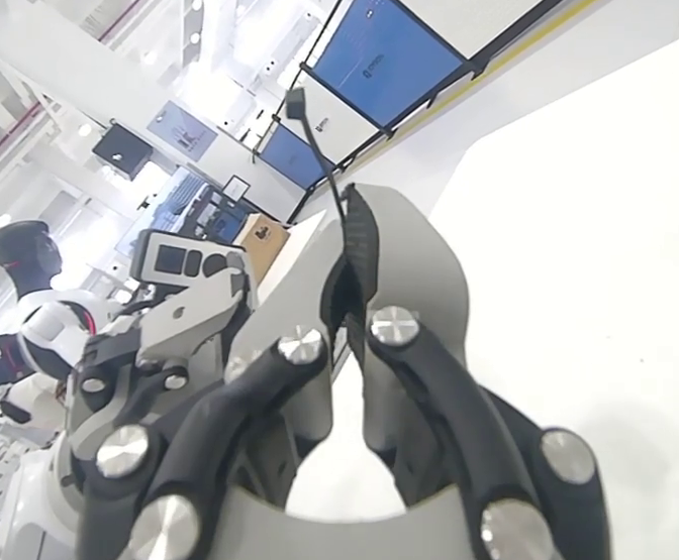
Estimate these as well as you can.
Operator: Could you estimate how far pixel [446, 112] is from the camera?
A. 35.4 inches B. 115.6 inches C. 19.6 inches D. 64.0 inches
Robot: B. 115.6 inches
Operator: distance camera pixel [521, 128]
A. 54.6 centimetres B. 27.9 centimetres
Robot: A. 54.6 centimetres
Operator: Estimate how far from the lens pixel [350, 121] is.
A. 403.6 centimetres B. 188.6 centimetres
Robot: A. 403.6 centimetres
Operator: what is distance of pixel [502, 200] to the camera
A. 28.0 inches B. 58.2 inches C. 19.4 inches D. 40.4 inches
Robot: C. 19.4 inches
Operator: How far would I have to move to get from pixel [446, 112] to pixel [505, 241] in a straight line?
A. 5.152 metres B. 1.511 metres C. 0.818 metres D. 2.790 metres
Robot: D. 2.790 metres
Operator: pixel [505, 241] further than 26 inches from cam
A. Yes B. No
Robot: B. No
